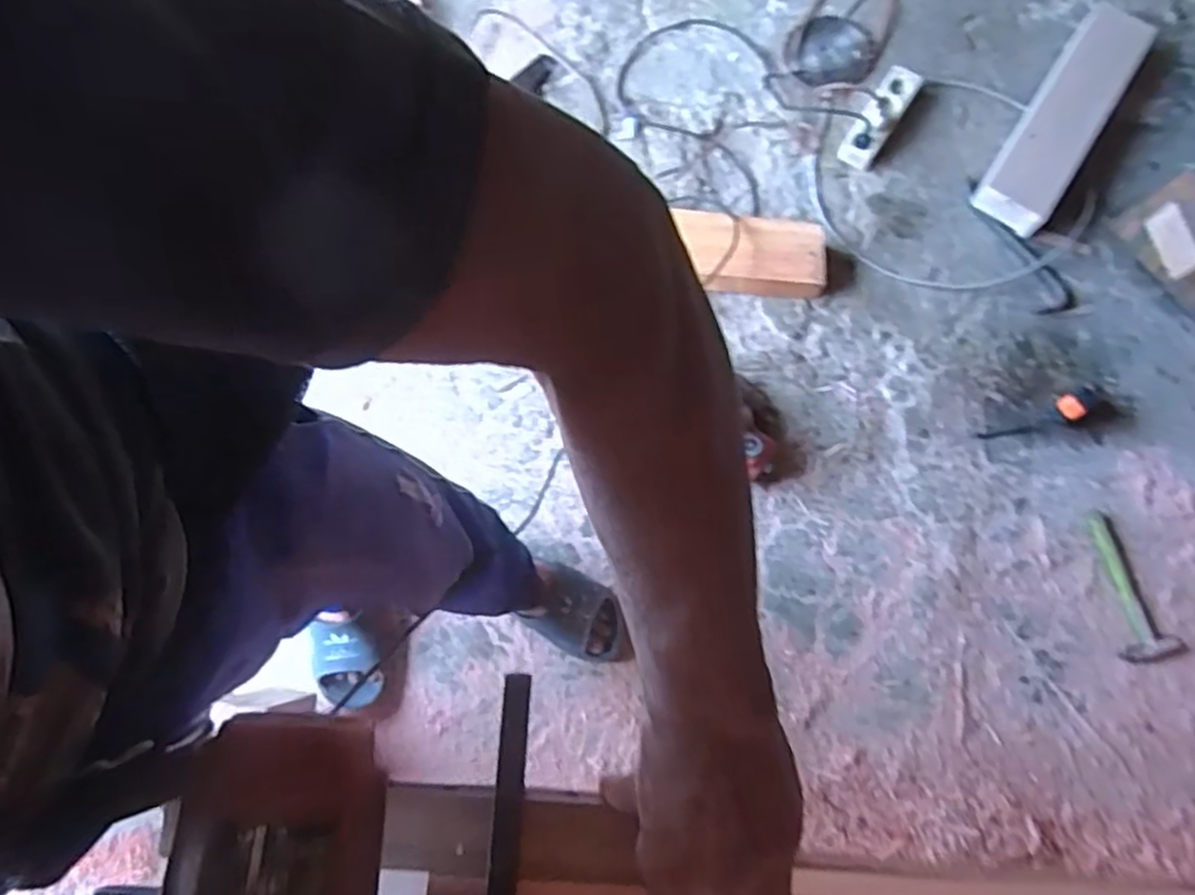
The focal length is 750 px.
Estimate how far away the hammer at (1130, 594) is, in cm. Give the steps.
Edge pixels: (1090, 514), (1175, 655)
Real span across the line of sight ≈ 26.6 cm
Apparent span = √((1175 - 1090)² + (655 - 514)²) = 165 px
Distance = focal length · real span / apparent span = 750 · 26.6 / 165 = 120.9 cm
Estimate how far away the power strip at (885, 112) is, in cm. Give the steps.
Edge pixels: (909, 69), (847, 165)
Real span across the line of sight ≈ 21.1 cm
Apparent span = √((909 - 847)² + (165 - 69)²) = 114 px
Distance = focal length · real span / apparent span = 750 · 21.1 / 114 = 138.8 cm
